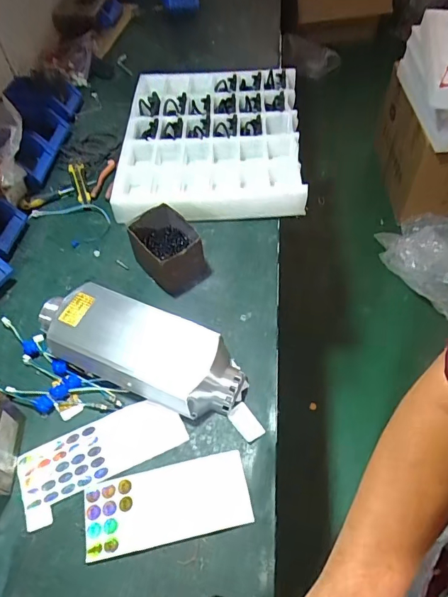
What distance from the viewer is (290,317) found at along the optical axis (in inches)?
68.96

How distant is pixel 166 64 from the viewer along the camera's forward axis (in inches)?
49.91

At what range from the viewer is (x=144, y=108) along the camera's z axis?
1.116 m

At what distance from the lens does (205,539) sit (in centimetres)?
63.4

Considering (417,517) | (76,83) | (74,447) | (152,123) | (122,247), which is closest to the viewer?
(417,517)

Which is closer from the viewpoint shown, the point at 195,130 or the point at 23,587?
the point at 23,587

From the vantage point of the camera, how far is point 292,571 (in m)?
1.516

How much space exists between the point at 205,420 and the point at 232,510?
14.4 cm

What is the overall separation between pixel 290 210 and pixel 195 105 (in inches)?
15.64

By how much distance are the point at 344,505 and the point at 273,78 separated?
1.451 metres

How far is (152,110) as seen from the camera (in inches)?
44.58

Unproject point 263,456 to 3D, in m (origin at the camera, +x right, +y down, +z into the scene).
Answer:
(0.063, 0.252, 0.704)

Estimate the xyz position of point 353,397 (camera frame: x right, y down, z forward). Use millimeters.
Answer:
(516, 394, 1753)

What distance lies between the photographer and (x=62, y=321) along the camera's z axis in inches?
29.63

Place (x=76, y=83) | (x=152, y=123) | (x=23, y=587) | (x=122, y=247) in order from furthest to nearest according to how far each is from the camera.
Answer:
(x=76, y=83), (x=152, y=123), (x=122, y=247), (x=23, y=587)

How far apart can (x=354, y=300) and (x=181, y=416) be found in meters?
1.208

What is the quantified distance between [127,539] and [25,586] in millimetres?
148

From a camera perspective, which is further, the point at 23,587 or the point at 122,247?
the point at 122,247

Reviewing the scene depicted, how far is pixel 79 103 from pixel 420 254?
1342 mm

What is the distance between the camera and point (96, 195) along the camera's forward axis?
1.016 m

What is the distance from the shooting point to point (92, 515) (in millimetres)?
658

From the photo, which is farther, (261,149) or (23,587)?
(261,149)

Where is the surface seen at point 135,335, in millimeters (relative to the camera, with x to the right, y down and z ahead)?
(-152, 62, 752)
